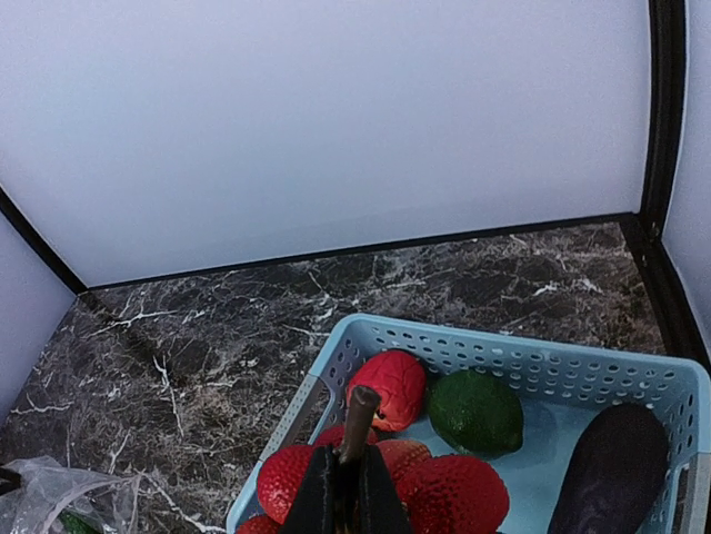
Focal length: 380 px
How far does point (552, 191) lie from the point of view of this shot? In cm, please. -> That's 41.9 cm.
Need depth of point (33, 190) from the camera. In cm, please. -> Looks like 61.8 cm.
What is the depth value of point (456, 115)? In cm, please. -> It's 38.3 cm away.
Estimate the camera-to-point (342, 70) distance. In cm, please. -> Maybe 37.3 cm.
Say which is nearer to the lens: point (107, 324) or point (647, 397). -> Closer: point (647, 397)
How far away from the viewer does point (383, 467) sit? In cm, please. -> Its depth is about 7.9 cm.
